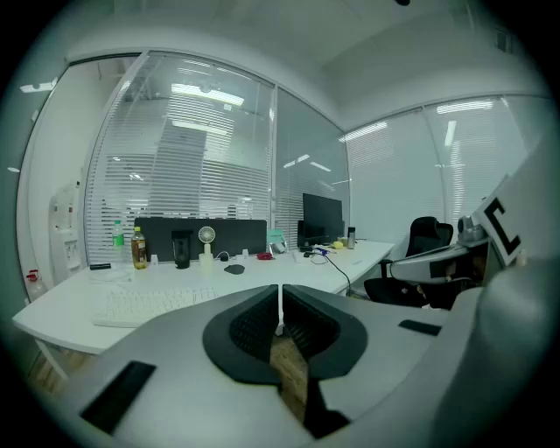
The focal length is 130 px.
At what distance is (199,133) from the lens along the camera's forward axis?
704mm

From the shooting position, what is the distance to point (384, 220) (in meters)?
1.381

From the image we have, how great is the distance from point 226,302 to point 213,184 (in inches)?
33.79

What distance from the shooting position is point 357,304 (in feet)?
0.214

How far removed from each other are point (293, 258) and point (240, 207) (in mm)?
500

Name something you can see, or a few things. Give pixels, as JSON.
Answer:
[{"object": "glass wall", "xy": [184, 157]}]

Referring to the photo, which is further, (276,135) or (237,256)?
(276,135)

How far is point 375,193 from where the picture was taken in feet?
4.797

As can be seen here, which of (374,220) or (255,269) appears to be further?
(374,220)

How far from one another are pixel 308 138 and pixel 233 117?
790mm

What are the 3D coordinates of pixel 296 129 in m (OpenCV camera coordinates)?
(0.169, -0.919, 1.149)

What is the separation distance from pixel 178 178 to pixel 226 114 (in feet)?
1.972

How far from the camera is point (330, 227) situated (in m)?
1.198

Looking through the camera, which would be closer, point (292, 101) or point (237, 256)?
point (237, 256)

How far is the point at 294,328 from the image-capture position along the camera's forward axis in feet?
0.287

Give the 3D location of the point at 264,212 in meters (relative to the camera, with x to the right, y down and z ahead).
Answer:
(-0.109, -0.078, 0.992)

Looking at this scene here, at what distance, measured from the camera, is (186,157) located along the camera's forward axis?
67.4cm

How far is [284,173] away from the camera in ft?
3.522
